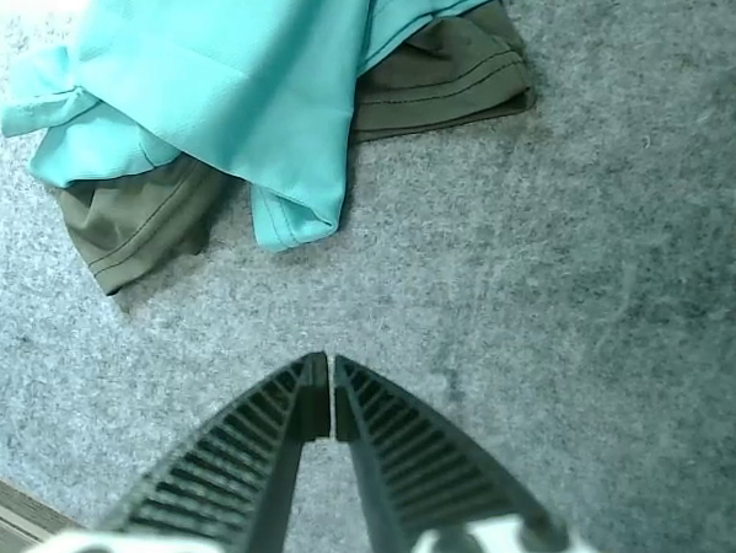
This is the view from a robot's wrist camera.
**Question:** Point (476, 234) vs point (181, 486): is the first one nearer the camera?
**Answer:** No

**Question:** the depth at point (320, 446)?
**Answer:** 10.1 inches

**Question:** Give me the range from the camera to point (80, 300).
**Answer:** 11.5 inches

